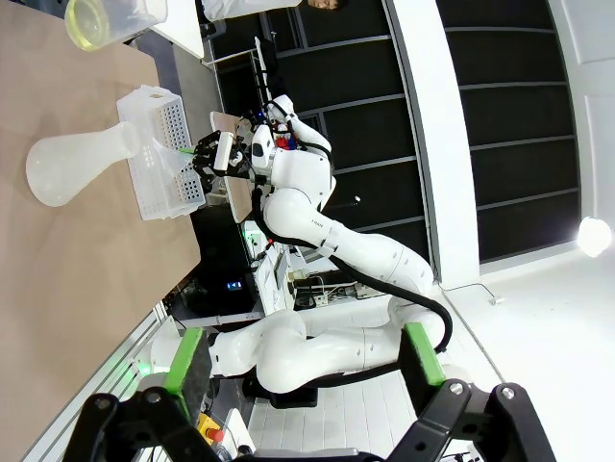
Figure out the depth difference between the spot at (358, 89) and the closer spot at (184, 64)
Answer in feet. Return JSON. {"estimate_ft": 4.0}
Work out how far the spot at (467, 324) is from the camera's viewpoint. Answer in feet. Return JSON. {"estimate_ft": 12.0}
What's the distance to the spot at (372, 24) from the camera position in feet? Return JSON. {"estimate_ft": 14.0}
